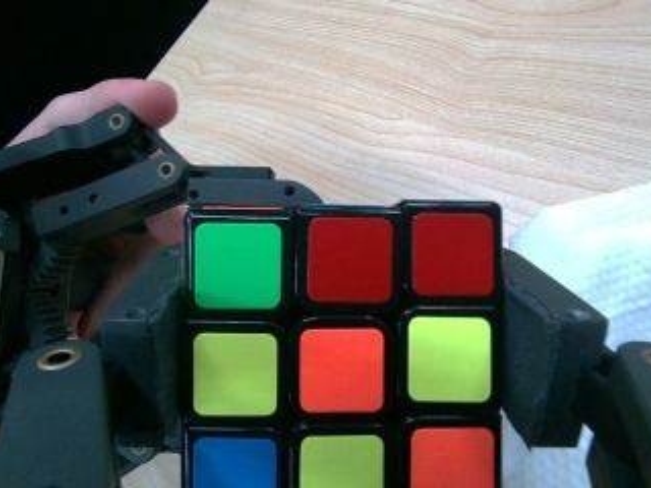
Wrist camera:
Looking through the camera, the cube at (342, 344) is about 8 cm away.
